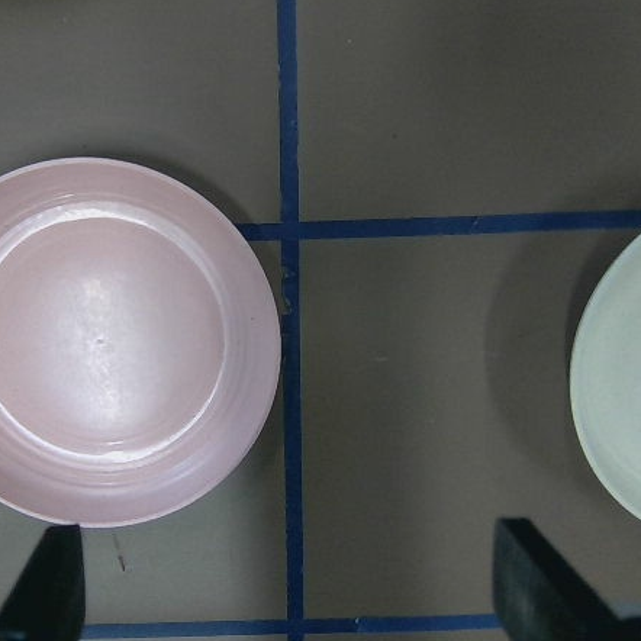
1. To reach the white plate at x=631, y=350, does the pink plate at x=90, y=325 need to go left or right, judging by the image?
right
2. With this view, which vertical direction should the gripper go to line up with the pink plate at x=90, y=325?
up
